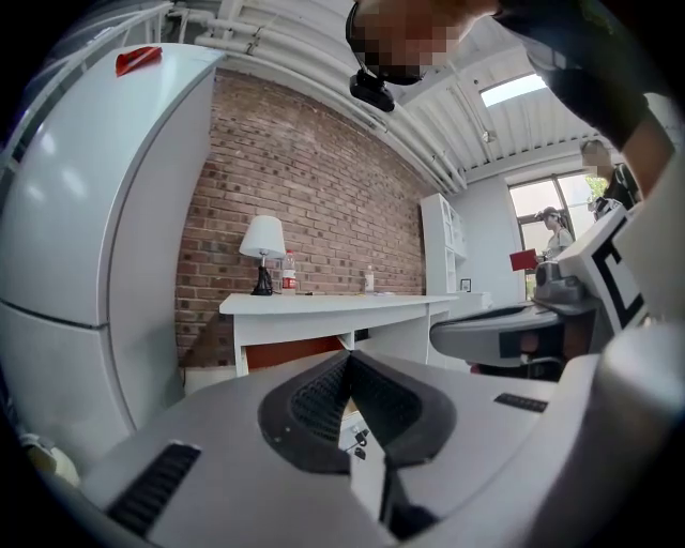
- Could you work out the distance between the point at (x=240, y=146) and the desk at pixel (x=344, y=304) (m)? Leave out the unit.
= 1.125
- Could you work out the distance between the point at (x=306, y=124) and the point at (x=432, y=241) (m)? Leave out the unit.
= 1.695
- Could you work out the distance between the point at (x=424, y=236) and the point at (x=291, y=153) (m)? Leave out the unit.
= 1.599
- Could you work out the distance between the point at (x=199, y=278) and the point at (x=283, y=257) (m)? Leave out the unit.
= 0.435
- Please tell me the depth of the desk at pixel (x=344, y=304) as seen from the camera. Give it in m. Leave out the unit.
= 0.401
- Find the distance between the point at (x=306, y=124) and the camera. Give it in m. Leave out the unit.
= 1.011
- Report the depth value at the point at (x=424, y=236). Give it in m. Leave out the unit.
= 1.770
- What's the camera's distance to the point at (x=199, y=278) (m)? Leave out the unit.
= 0.628
